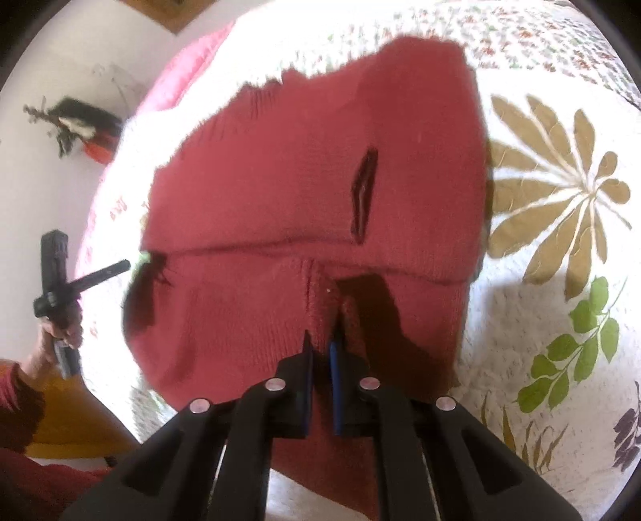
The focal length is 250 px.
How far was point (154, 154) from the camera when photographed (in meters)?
0.444

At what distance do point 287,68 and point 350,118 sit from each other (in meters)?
0.205

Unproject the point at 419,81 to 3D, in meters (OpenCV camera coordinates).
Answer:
(0.076, -0.147, 0.136)

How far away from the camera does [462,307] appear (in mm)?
131

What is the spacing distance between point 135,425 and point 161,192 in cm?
50.2

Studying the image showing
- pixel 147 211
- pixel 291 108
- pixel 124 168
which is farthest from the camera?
pixel 124 168

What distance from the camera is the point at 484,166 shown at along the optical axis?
0.373 feet

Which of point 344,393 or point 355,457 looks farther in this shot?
point 355,457

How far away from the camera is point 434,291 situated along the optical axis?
0.456ft

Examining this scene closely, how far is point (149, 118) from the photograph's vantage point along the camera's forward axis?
0.443 m

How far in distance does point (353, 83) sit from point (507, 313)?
0.752 feet

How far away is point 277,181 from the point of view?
0.724 feet

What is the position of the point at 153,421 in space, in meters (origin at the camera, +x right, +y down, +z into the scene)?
(-0.308, 0.276, 0.314)

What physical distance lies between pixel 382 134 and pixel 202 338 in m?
0.264

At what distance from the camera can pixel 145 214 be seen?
40.1 centimetres

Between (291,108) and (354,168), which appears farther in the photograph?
(291,108)

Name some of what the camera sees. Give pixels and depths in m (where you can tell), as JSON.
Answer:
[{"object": "red knit sweater", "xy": [312, 192], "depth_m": 0.194}, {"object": "floral quilt", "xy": [561, 280]}]

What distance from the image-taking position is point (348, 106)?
0.606 feet
